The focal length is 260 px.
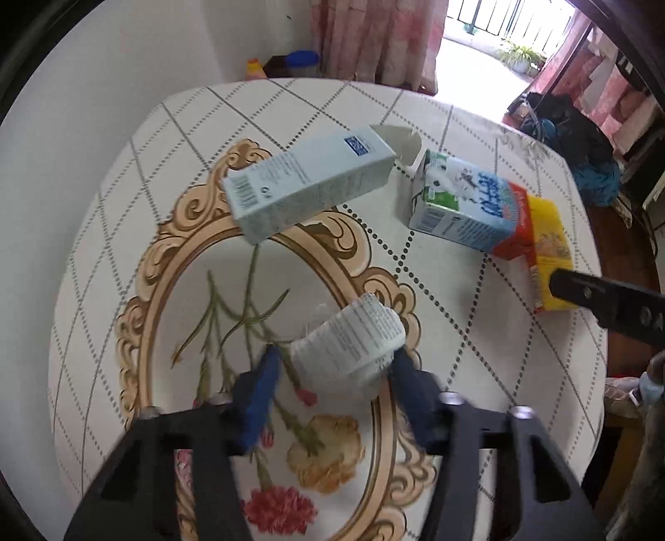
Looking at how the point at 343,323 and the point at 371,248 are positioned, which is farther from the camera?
the point at 371,248

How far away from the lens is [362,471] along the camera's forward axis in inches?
4.71

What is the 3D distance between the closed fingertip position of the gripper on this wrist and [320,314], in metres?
0.024

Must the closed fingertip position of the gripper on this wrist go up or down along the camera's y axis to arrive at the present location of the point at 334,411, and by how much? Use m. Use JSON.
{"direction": "down", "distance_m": 0.037}

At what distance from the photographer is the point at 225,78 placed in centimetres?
59.8

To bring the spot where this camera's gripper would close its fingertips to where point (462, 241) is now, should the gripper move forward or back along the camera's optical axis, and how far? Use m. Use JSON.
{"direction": "forward", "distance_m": 0.027}

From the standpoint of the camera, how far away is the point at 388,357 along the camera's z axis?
0.109 m

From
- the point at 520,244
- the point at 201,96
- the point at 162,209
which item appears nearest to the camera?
the point at 520,244

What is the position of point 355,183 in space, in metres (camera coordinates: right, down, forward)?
(0.013, -0.062, 0.151)

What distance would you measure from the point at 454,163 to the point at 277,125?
153 mm

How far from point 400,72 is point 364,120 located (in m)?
0.999

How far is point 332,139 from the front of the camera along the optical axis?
0.142 metres

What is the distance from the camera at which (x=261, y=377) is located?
0.088 m

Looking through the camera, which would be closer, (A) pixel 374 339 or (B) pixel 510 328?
(A) pixel 374 339

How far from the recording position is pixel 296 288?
15.1 cm

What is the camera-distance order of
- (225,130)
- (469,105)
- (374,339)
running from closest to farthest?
(374,339)
(225,130)
(469,105)

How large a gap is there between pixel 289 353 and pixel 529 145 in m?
0.336

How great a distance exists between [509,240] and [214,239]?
0.197 metres

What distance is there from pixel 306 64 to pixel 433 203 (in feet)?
3.082

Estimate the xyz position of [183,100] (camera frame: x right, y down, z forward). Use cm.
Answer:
(-18.7, -22.6, 21.4)

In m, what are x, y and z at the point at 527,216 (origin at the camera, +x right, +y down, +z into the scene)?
(0.132, -0.045, 0.135)

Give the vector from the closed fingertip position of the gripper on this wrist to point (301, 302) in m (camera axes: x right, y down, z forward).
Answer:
(-0.020, -0.023, 0.018)

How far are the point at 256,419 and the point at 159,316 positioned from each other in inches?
4.62

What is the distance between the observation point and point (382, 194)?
171 mm

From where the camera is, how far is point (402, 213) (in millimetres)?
167

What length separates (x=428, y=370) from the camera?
13.8 cm

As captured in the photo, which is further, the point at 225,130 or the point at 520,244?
the point at 225,130
